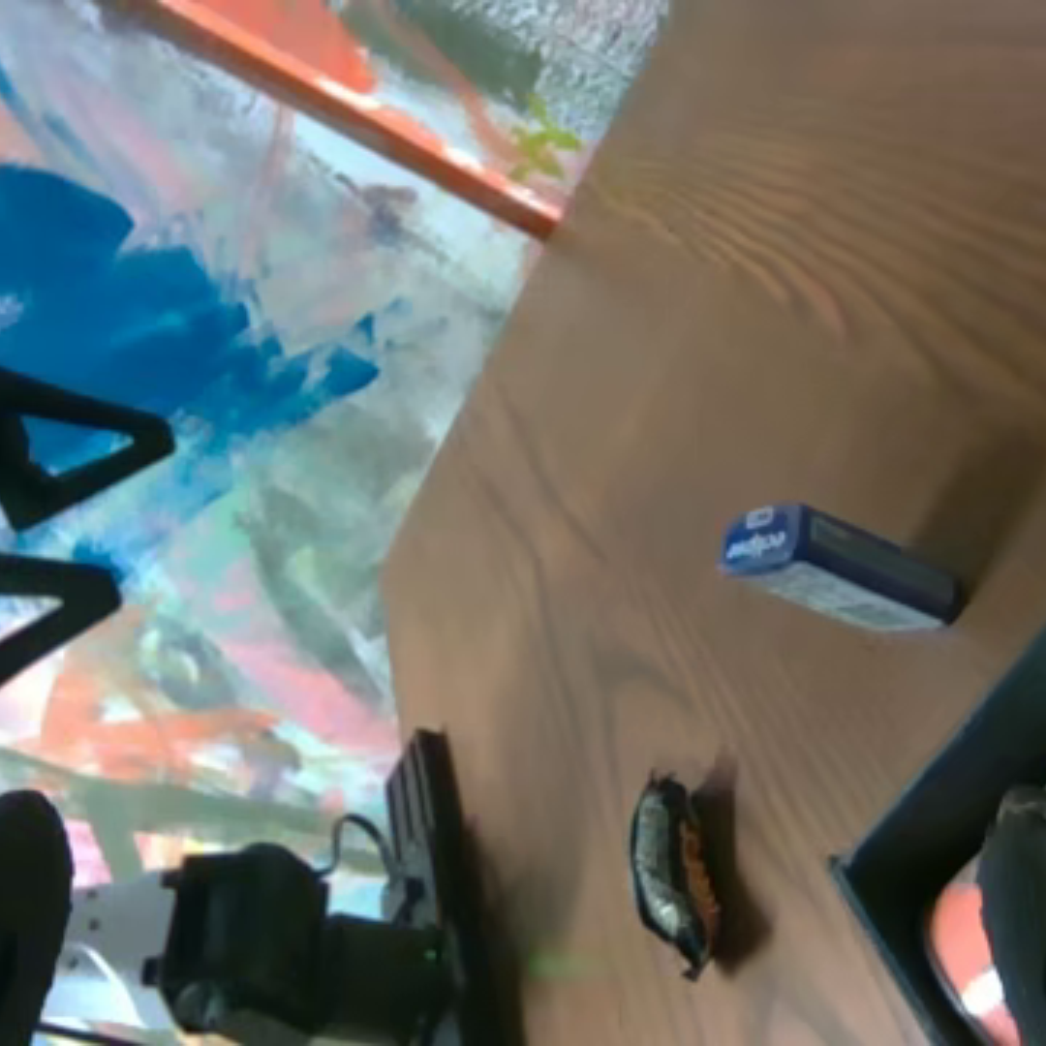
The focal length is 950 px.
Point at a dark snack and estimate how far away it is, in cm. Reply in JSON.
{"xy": [675, 896], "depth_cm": 37.0}
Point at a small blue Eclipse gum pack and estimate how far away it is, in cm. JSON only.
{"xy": [815, 562], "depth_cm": 30.8}
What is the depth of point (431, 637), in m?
0.807
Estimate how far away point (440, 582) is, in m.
0.836
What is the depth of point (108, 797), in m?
1.155
